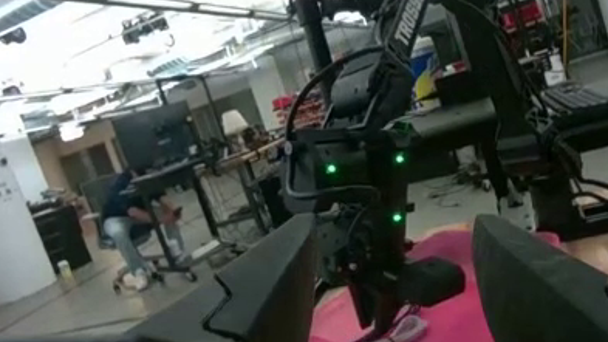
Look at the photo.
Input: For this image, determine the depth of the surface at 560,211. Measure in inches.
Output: The camera is 26.1 in from the surface at 560,211.
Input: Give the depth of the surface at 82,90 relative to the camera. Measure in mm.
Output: Roughly 5218 mm.
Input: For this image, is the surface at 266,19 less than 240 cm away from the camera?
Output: No
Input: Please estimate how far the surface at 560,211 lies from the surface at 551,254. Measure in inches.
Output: It's about 26.1 in.
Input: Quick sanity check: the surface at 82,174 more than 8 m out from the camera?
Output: No
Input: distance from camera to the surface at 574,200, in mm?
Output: It's about 676 mm away.
